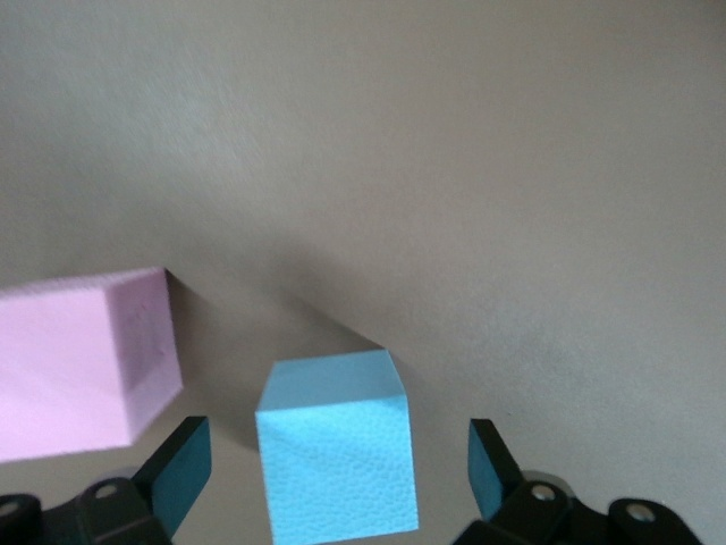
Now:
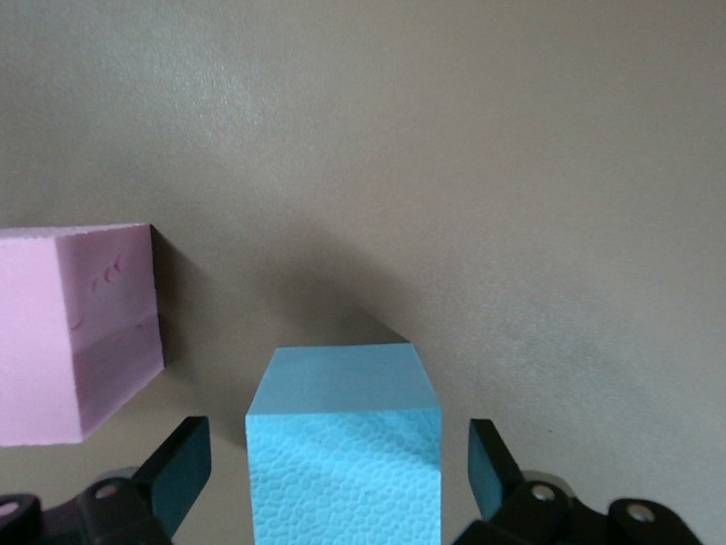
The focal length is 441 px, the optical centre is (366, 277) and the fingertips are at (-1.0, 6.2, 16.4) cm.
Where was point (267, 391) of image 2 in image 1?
[270, 394]
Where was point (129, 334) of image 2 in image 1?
[156, 359]
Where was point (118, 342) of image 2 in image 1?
[148, 366]
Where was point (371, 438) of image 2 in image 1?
[355, 423]
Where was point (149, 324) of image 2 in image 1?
[169, 350]
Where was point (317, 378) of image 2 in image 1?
[309, 382]
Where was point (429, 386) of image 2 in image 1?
[398, 380]
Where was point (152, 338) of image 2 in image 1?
[172, 362]
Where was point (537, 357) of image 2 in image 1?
[492, 353]
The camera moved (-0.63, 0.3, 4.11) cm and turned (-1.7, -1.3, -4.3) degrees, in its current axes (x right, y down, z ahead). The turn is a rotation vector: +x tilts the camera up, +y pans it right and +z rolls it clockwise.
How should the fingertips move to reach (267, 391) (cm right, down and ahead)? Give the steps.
Match in image 1: (270, 394)
Lens distortion: small
With the camera's turn undone = (270, 394) rotated by (1.7, 1.3, 4.3) degrees = (273, 373)
Shift in y = 373 − 391 = -18 px
Pixels from centre = 373 − 277 = 96 px
Depth = (focal length × move down − pixels from centre × move ahead) ÷ shift = (441 × 0.3 − 96 × 4.11) ÷ (-18) = (132.3 − 394.56) ÷ (-18) = -262.26 ÷ (-18) = 14.6 cm
Right of the camera = (x − centre x) × depth ÷ focal length = (267 − 366) × 14.6 ÷ 441 = -3.3 cm
Down from the camera = (y − centre y) × depth ÷ focal length = (391 − 277) × 14.6 ÷ 441 = 3.8 cm
Offset = (right, down, depth) − fingertips = (-3.3, 3.8, 14.6) − (-1.0, 6.2, 16.4) = (-2.3, -2.4, -1.8) cm
Between the fingers? no
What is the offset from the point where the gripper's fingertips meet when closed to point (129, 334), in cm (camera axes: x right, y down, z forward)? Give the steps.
Match in image 1: (156, 359)
Lens distortion: small
With the camera's turn undone = (156, 359) rotated by (1.7, 1.3, 4.3) degrees = (164, 329)
Shift in x = 164 − 129 = 35 px
Pixels from centre = 164 − 366 = -202 px
Depth = (focal length × move right − pixels from centre × move ahead) ÷ shift = (441 × (-0.63) − (-202) × 4.11) ÷ 35 = (-277.83 − (-830.22)) ÷ 35 = 552.39 ÷ 35 = 15.8 cm
Right of the camera = (x − centre x) × depth ÷ focal length = (129 − 366) × 15.8 ÷ 441 = -8.5 cm
Down from the camera = (y − centre y) × depth ÷ focal length = (334 − 277) × 15.8 ÷ 441 = 2.0 cm
Offset = (right, down, depth) − fingertips = (-8.5, 2.0, 15.8) − (-1.0, 6.2, 16.4) = (-7.5, -4.2, -0.6) cm
Between the fingers? no
